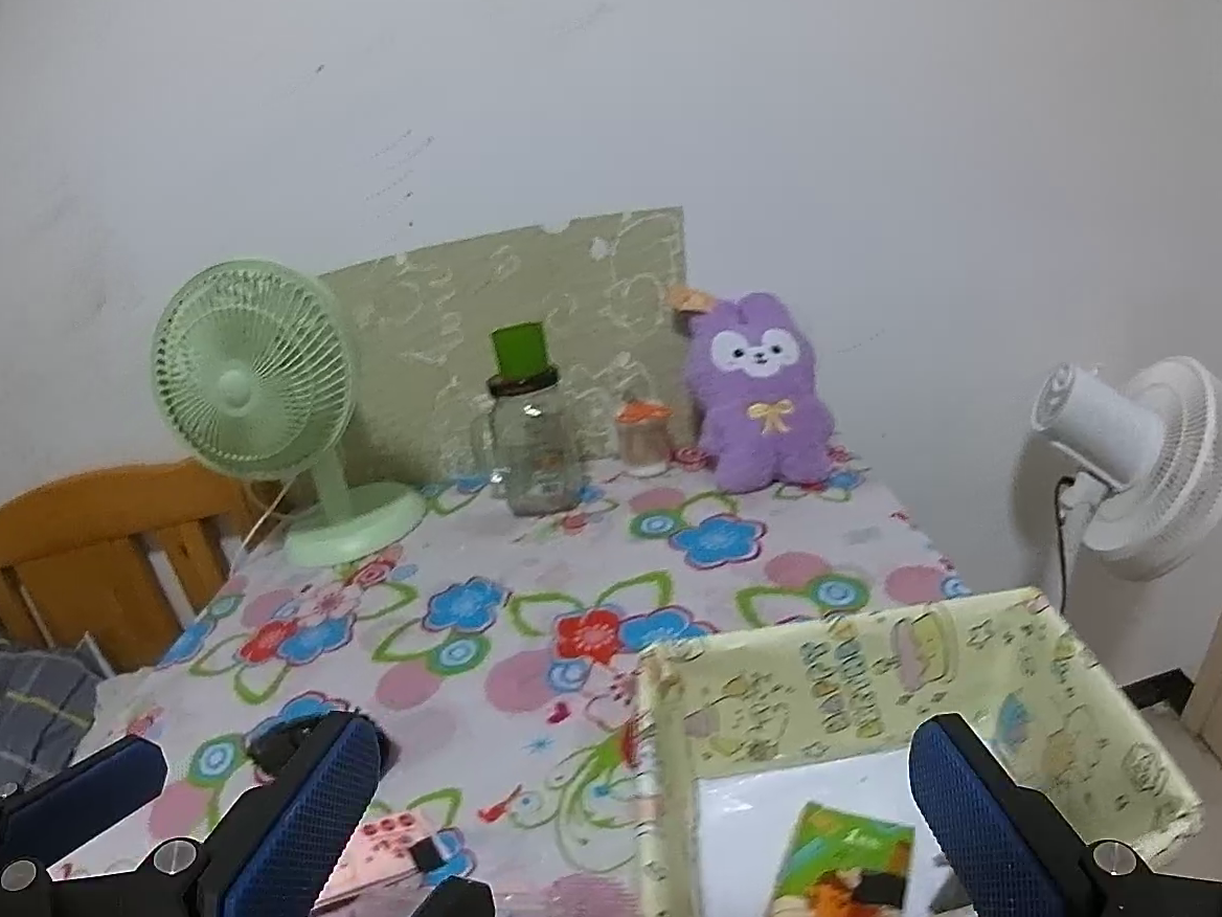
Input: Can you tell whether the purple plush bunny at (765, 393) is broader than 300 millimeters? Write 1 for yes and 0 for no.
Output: 0
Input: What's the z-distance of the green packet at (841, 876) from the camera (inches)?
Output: approx. 8.8 inches
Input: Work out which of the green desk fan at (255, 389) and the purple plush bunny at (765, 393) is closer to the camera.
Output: the green desk fan
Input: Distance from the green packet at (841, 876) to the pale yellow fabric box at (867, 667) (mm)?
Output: approx. 96 millimeters
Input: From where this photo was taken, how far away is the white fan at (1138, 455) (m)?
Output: approx. 0.572 meters
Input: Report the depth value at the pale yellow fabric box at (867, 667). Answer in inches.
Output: approx. 10.9 inches
